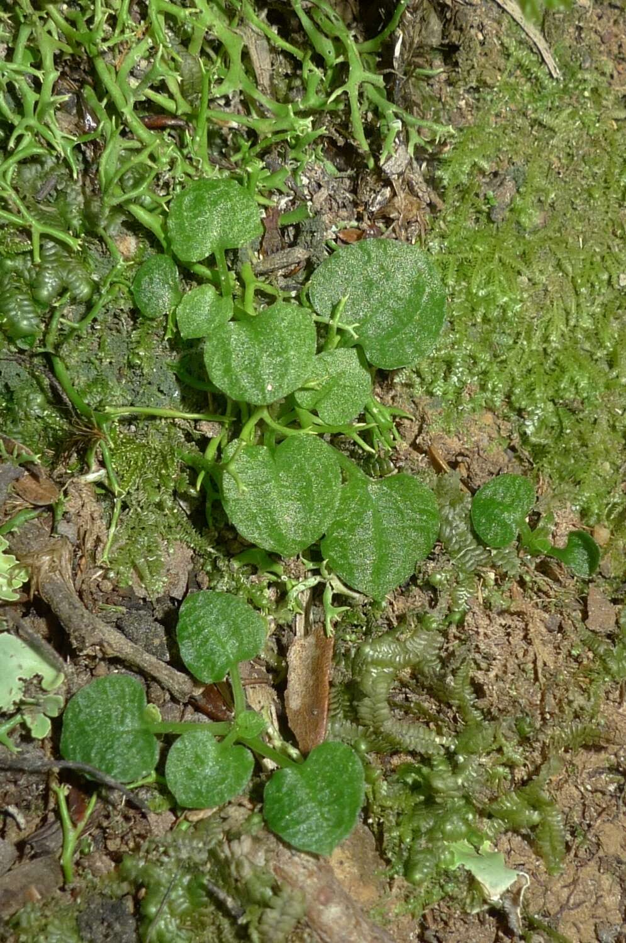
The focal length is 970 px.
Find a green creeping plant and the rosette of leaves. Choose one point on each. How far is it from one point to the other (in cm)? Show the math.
Green creeping plant: pixel (305, 388), depth ≈ 13.1 cm
Rosette of leaves: pixel (213, 746), depth ≈ 12.4 cm
Offset in the image plane ≈ 4.8 cm
Depth offset = 13.1 - 12.4 = 0.7 cm
Straight-line distance = sqrt(offset in the image plane^2 + depth offset^2) = sqrt(4.8^2 + 0.7^2) = 4.9 cm
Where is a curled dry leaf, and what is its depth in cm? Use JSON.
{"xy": [309, 688], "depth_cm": 13.1}
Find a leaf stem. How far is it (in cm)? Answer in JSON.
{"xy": [269, 752], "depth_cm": 12.5}
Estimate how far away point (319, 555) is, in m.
0.136
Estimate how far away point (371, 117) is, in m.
0.142
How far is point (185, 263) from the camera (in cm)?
13.3
